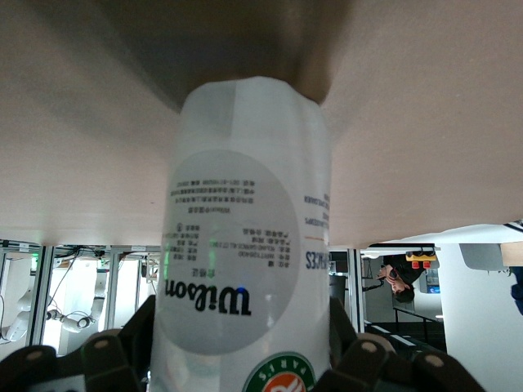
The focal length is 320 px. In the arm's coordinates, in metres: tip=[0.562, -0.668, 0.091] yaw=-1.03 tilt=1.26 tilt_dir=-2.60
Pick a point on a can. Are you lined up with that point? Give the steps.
Can: pixel (244, 236)
Going straight down, the gripper lands at: (244, 144)
Error right in the picture ≈ 0.005 m
Error up in the picture ≈ 0.062 m (measured parallel to the ground, though from here the point appears below the landing spot)
Picture right, in the arm's axes = (cos(yaw), sin(yaw)) = (cos(-1.03), sin(-1.03)) = (0.515, -0.857)
Picture up, in the arm's axes = (-sin(yaw), cos(yaw)) = (0.857, 0.515)
Move = error right × picture right + error up × picture up = 0.005 × (0.515, -0.857) + 0.062 × (0.857, 0.515) = (0.056, 0.028) m
Target = tip + move = (0.562, -0.668) + (0.056, 0.028) = (0.618, -0.640) m
Distance to move = √(0.056² + 0.028²) = 0.063 m
Lined up (within 0.02 m)? 0.063 ≥ 0.02, so no
